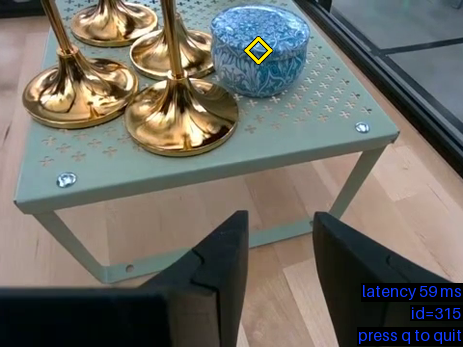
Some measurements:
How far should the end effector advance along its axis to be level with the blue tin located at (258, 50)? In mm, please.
95mm

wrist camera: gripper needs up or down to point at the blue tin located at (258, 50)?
up

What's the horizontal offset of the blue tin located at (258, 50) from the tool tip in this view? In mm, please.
left 8mm

